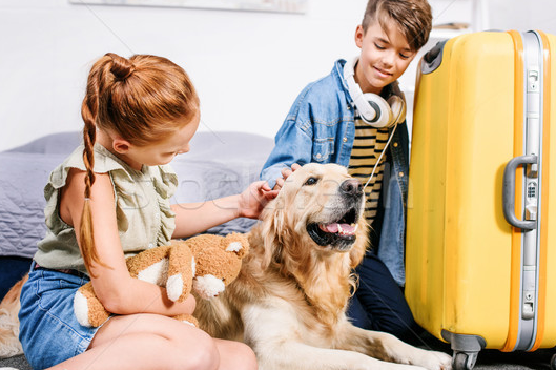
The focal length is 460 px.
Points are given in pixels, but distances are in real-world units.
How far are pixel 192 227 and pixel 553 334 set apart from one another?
926 millimetres

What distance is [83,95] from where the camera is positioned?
90 centimetres

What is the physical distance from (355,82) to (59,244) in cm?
98

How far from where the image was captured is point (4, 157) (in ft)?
5.67

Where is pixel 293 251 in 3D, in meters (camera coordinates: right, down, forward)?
(0.04, 0.18, 1.26)

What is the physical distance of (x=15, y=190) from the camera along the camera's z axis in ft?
5.44

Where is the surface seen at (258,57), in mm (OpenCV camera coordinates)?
(-87, -556, 2013)

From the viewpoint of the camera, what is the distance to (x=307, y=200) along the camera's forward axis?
48.0 inches

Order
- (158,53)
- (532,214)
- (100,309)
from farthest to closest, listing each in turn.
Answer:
1. (158,53)
2. (532,214)
3. (100,309)

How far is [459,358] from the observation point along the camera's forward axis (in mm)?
1151

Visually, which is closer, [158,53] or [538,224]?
[538,224]

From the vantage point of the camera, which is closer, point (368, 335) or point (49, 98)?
point (368, 335)

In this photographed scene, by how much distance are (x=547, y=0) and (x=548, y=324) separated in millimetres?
1546

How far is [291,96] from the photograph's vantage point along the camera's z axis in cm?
198

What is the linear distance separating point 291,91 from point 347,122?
61 cm

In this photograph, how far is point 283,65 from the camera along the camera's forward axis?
80.0 inches

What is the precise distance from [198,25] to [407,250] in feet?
4.26

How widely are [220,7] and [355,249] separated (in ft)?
4.24

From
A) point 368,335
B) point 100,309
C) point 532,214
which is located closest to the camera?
point 100,309

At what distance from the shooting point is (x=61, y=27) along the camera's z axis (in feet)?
6.68

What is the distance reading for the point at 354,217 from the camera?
3.99 feet

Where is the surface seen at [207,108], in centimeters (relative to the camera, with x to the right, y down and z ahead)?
(-29, -32, 192)

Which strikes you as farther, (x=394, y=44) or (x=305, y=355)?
(x=394, y=44)
